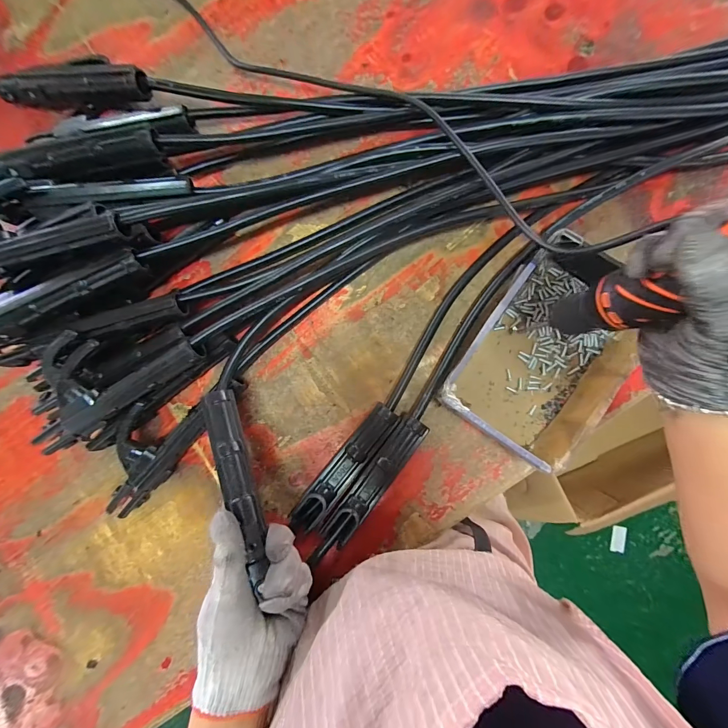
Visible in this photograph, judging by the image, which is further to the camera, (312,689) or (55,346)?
(55,346)

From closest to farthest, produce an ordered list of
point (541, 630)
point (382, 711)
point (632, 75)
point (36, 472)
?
point (382, 711)
point (541, 630)
point (632, 75)
point (36, 472)

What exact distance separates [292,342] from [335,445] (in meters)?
0.128

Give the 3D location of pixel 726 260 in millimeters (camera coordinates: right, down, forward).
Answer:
(160, -46, 145)

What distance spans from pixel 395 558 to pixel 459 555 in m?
0.061

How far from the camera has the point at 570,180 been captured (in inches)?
14.39

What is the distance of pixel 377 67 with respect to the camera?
38.9cm

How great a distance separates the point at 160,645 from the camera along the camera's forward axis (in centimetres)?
36.8

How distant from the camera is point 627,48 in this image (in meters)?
0.372

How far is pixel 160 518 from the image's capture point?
1.232 feet

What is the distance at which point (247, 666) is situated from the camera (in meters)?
0.248

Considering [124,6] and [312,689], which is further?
[124,6]

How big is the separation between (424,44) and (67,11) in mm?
462

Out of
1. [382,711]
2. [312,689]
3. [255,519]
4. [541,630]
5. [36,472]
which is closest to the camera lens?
[382,711]

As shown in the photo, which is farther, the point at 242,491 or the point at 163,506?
the point at 163,506

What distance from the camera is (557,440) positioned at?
321 millimetres

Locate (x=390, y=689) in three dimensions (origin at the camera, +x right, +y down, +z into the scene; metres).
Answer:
(0.014, 0.173, 0.175)

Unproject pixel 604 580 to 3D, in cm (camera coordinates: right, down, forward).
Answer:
(80.4, 72.4, 109.7)

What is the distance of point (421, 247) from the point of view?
1.229 ft

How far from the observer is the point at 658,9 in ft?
1.227

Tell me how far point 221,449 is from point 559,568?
48.60 inches

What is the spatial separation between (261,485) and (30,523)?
26.8 cm

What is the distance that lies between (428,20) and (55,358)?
0.557 metres
